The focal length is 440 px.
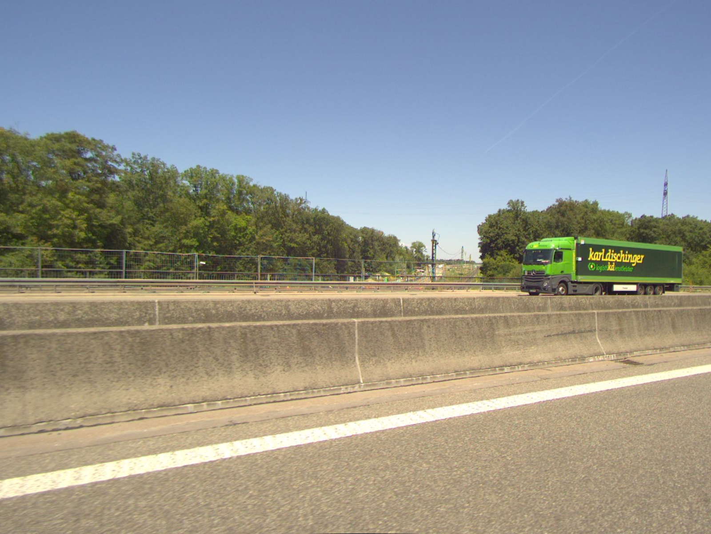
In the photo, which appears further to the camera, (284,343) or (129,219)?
(129,219)

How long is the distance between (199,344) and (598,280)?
3208cm

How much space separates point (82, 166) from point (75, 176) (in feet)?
13.6

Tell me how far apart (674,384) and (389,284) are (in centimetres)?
2351

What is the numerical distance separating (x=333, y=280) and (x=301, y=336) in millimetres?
21859

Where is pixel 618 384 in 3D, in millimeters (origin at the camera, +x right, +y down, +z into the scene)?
(3559, 1529, 5819)

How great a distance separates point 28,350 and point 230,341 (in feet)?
5.93

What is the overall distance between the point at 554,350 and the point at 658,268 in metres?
33.7

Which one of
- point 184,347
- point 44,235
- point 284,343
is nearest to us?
point 184,347

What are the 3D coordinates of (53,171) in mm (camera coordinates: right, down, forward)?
(-37669, -11342, 55618)

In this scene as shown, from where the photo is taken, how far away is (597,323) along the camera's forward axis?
809 centimetres

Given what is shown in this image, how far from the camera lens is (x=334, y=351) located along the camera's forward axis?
552 centimetres

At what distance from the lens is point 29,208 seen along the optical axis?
167 ft

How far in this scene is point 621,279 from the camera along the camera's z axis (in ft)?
105

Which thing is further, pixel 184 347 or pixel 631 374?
pixel 631 374

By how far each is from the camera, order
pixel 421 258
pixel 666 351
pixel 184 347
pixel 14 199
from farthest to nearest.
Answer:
pixel 14 199 → pixel 421 258 → pixel 666 351 → pixel 184 347

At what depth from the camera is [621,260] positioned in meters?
31.7

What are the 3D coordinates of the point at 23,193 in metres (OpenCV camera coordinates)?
(-40.60, -8.64, 54.69)

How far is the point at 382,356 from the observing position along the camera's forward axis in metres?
5.81

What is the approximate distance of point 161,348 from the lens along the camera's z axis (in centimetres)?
458

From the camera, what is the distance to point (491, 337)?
22.2 ft

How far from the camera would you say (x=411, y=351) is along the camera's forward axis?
19.7ft

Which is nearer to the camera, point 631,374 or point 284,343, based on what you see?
point 284,343
